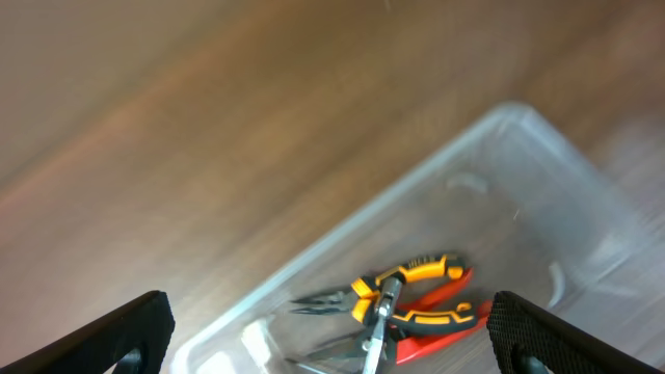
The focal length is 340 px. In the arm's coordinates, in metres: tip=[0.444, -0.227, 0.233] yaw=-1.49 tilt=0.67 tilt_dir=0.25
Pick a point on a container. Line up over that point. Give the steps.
Container: at (506, 203)
Where the gripper would land: (365, 272)
Gap right in the picture: about 0.138 m
Gap up in the picture: about 0.066 m
Picture right, in the arm's axes = (cos(yaw), sin(yaw)) = (cos(-1.49), sin(-1.49)) = (0.081, -0.997)
Picture up, in the arm's axes = (-sin(yaw), cos(yaw)) = (0.997, 0.081)
Move = gap right * picture right + gap up * picture up = 0.138 * (0.081, -0.997) + 0.066 * (0.997, 0.081) = (0.077, -0.132) m
New position = tip + move = (0.444, -0.227) + (0.077, -0.132) = (0.521, -0.359) m
Length of the move = sqrt(0.077^2 + (-0.132)^2) = 0.153 m
Lined up before moving (within 0.02 m)? 0.153 >= 0.02, so no
